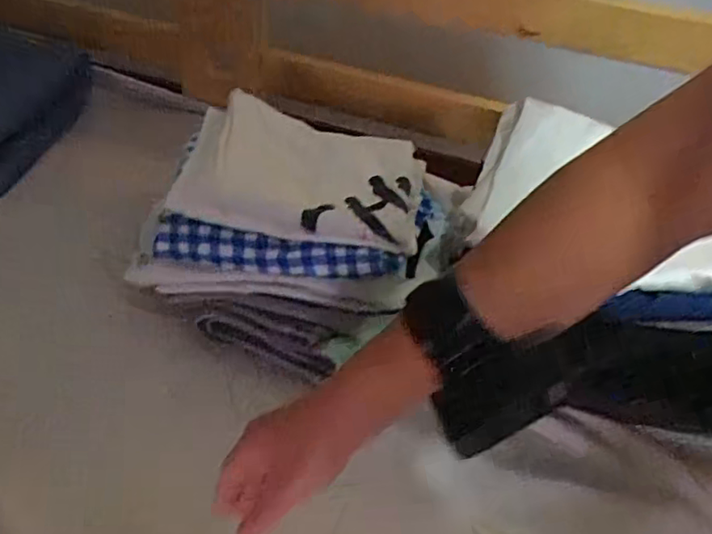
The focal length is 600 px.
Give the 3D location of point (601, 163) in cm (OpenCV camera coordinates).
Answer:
(12.1, -5.2, 30.8)

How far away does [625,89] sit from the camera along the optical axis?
885 mm

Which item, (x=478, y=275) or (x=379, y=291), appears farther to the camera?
(x=379, y=291)

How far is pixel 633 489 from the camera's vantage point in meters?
0.508

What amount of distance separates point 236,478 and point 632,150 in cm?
28.6

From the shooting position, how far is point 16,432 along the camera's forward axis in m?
0.495

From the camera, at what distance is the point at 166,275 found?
0.567 m

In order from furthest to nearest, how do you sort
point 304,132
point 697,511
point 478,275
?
point 304,132 > point 697,511 > point 478,275

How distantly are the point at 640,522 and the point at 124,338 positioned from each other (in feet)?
1.513

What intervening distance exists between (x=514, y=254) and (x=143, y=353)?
0.370 m

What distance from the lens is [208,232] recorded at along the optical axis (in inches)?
21.36

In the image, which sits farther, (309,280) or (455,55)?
(455,55)

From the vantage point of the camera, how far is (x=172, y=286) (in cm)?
56.6

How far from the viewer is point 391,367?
34.2cm

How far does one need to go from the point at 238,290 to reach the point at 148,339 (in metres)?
0.097

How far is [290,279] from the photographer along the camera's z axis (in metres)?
0.555

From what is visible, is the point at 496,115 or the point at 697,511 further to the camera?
the point at 496,115

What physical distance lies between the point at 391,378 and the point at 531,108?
318 millimetres

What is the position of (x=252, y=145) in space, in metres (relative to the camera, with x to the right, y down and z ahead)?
(-0.097, -0.113, 0.551)

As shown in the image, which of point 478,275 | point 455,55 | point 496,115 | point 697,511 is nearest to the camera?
point 478,275

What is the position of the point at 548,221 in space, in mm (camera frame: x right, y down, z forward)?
(99, -24, 319)

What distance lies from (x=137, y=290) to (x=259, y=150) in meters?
0.180

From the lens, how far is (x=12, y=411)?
19.74 inches
